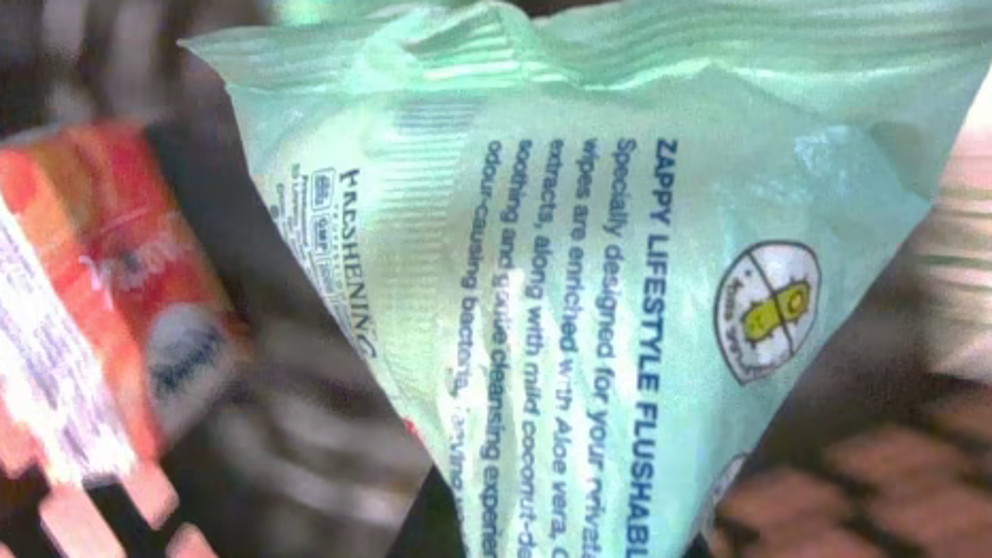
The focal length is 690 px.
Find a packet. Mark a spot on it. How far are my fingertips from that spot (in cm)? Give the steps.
Where the fingertips would meet: at (552, 464), depth ≈ 9.5 cm
Packet: at (103, 331), depth ≈ 14.6 cm
Ahead = object depth − fingertip depth = 14.6 − 9.5 = 5.1 cm
Right of the fingertips ≈ -9.6 cm
Down from the fingertips ≈ -1.0 cm
Distance = √(ahead² + right² + down²) = √(5.1² + (-9.6)² + (-1.0)²) = 10.9 cm
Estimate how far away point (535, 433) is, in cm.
7.2
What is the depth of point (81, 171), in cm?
15.1
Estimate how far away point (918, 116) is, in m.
0.094
